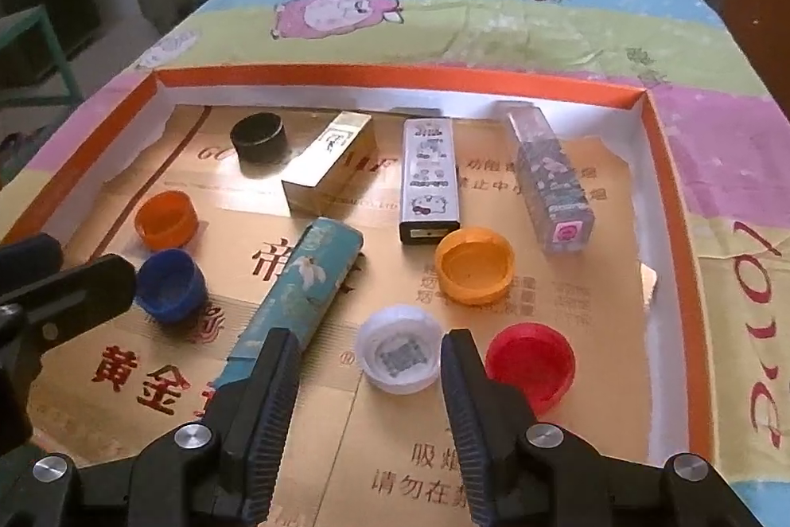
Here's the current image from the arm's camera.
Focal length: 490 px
**Question:** Of the black cap near 261,142 and the red cap near 531,357, is the red cap near 531,357 the one that isn't nearer the camera?
**Answer:** No

**Question:** Moving straight at a fixed speed, which of the black cap near 261,142 or the red cap near 531,357 would take the camera more seconds to touch?
**Answer:** The black cap

**Question:** For someone behind the camera facing the same way, is the black cap near 261,142 on their right-hand side?
**Answer:** No

**Question:** Which half of the photo should I crop off to keep the red cap near 531,357, right or left?
**Answer:** Left

**Question:** Which way, left or right in the camera's view, would the red cap near 531,357 move if kicked on the side turned toward the black cap near 261,142?
**Answer:** Right

